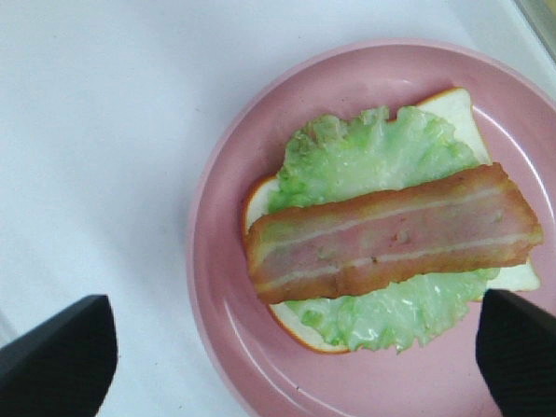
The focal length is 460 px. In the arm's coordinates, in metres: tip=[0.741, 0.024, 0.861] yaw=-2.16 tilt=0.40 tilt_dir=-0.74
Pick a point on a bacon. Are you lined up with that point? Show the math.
Bacon: pixel (465, 221)
Where the gripper would land: (278, 278)
Error right in the picture ~ 0.088 m
Error up in the picture ~ 0.028 m
Picture right, in the arm's axes = (cos(yaw), sin(yaw)) = (cos(-2.16), sin(-2.16)) = (-0.556, -0.831)
Picture up, in the arm's axes = (-sin(yaw), cos(yaw)) = (0.831, -0.556)
Move = error right * picture right + error up * picture up = 0.088 * (-0.556, -0.831) + 0.028 * (0.831, -0.556) = (-0.026, -0.089) m
Target = tip + move = (0.741, 0.024) + (-0.026, -0.089) = (0.715, -0.065) m
Distance to move = sqrt((-0.026)**2 + (-0.089)**2) = 0.093 m
Lined up (within 0.02 m)? 0.093 >= 0.02, so no
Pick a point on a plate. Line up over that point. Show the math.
Plate: pixel (420, 396)
Where the gripper would land: (278, 278)
Error right in the picture ~ 0.077 m
Error up in the picture ~ -0.064 m
Picture right, in the arm's axes = (cos(yaw), sin(yaw)) = (cos(-2.16), sin(-2.16)) = (-0.556, -0.831)
Picture up, in the arm's axes = (-sin(yaw), cos(yaw)) = (0.831, -0.556)
Move = error right * picture right + error up * picture up = 0.077 * (-0.556, -0.831) + (-0.064) * (0.831, -0.556) = (-0.096, -0.028) m
Target = tip + move = (0.741, 0.024) + (-0.096, -0.028) = (0.645, -0.004) m
Distance to move = sqrt((-0.096)**2 + (-0.028)**2) = 0.100 m
Lined up to begin with (within 0.02 m)? 0.100 >= 0.02, so no
